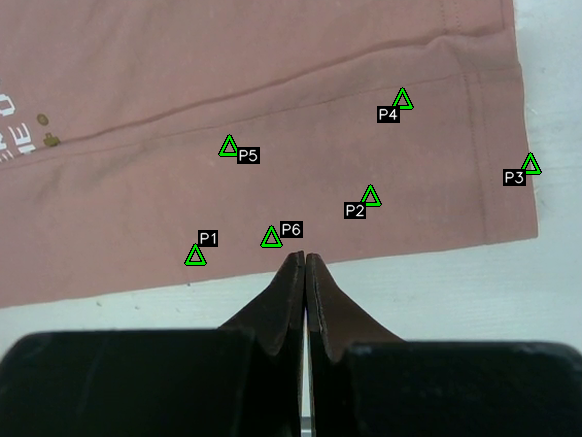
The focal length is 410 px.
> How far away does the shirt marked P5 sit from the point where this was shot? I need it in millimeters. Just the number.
241
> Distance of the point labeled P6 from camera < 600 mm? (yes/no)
Yes.
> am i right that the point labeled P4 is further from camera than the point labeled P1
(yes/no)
No.
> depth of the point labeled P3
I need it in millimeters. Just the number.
209
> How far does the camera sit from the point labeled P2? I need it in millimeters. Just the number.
235
